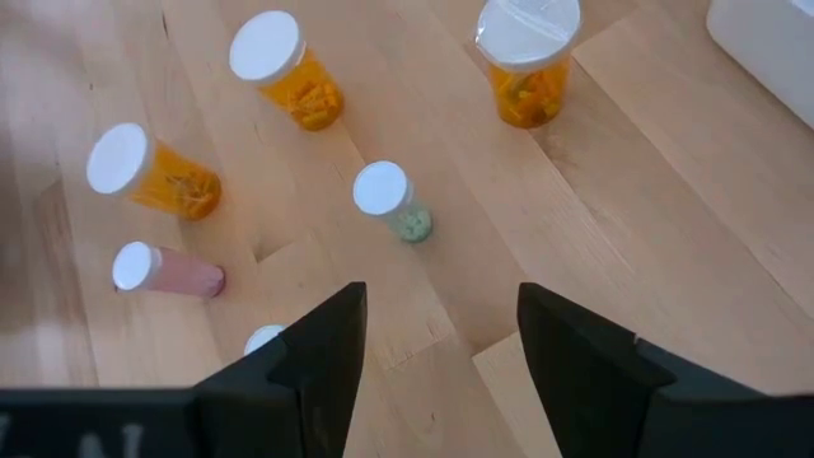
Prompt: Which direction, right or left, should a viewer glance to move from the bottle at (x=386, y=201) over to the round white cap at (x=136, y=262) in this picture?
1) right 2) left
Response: 2)

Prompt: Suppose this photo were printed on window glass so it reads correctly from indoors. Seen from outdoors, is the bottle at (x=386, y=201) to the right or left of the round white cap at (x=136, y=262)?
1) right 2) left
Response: 2)

